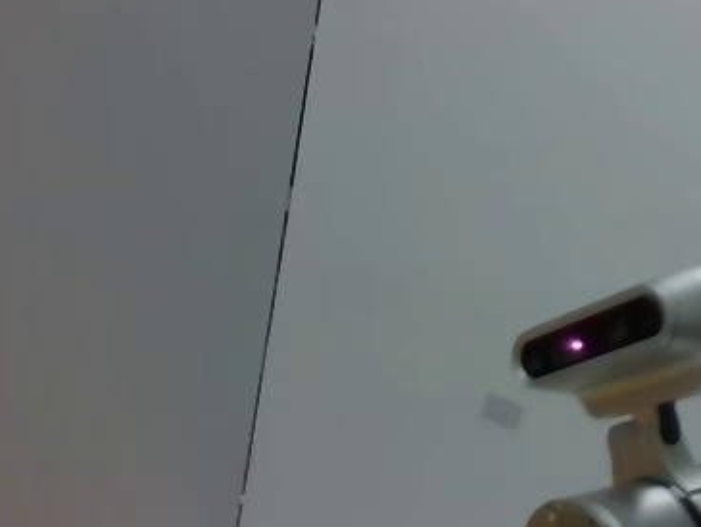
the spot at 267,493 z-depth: 92.9 cm.
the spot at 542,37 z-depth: 93.4 cm.
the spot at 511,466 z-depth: 86.9 cm.
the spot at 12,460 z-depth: 66.5 cm.
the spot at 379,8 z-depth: 98.9 cm.
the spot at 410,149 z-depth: 95.4 cm.
